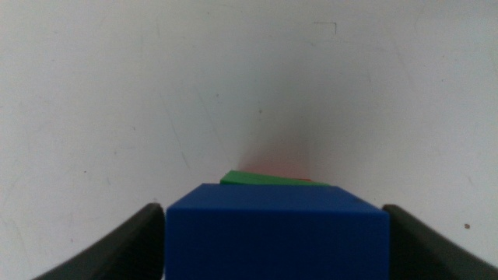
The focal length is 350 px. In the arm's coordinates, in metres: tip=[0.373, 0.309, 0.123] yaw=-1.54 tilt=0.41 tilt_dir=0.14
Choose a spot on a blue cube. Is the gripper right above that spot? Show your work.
Blue cube: at (276, 233)
Going straight down, the gripper lands at: (268, 233)
Gap right in the picture ≈ 0.002 m
Gap up in the picture ≈ 0.003 m
Picture right, in the arm's axes = (cos(yaw), sin(yaw)) = (cos(-1.54), sin(-1.54)) = (0.031, -1.000)
Picture up, in the arm's axes = (-sin(yaw), cos(yaw)) = (1.000, 0.031)
Move = gap right × picture right + gap up × picture up = 0.002 × (0.031, -1.000) + 0.003 × (1.000, 0.031) = (0.003, -0.002) m
Goal = tip + move = (0.373, 0.309) + (0.003, -0.002) = (0.376, 0.307) m
Distance to move = √(0.003² + (-0.002)²) = 0.004 m
Lined up (within 0.02 m)? 0.004 < 0.02, so yes
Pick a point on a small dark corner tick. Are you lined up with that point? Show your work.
Small dark corner tick: at (335, 23)
Going straight down, the gripper lands at: (268, 233)
Gap right in the picture ≈ 0.046 m
Gap up in the picture ≈ 0.117 m
Picture right, in the arm's axes = (cos(yaw), sin(yaw)) = (cos(-1.54), sin(-1.54)) = (0.031, -1.000)
Picture up, in the arm's axes = (-sin(yaw), cos(yaw)) = (1.000, 0.031)
Move = gap right × picture right + gap up × picture up = 0.046 × (0.031, -1.000) + 0.117 × (1.000, 0.031) = (0.118, -0.042) m
Goal = tip + move = (0.373, 0.309) + (0.118, -0.042) = (0.491, 0.267) m
Distance to move = √(0.118² + (-0.042)²) = 0.125 m
Lined up (within 0.02 m)? 0.125 ≥ 0.02, so no
